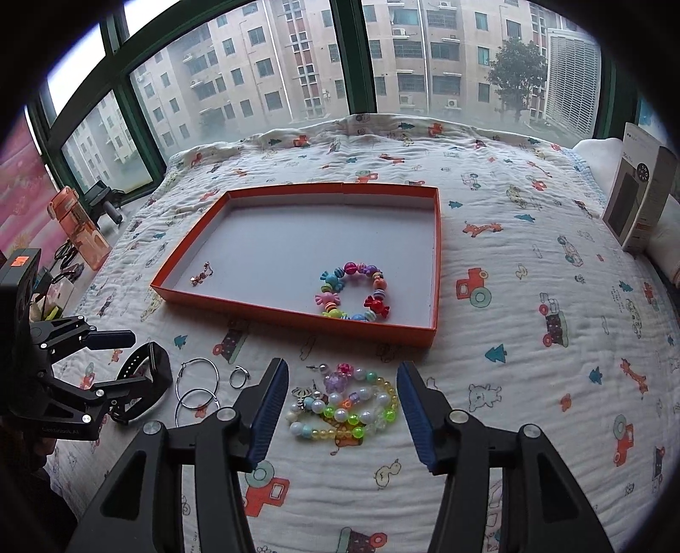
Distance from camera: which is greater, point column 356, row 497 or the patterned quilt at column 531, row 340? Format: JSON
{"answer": "patterned quilt at column 531, row 340"}
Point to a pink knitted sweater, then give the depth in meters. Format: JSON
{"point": null, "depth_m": null}
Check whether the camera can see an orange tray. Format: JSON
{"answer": true}
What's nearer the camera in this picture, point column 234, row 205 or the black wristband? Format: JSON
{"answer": "black wristband"}
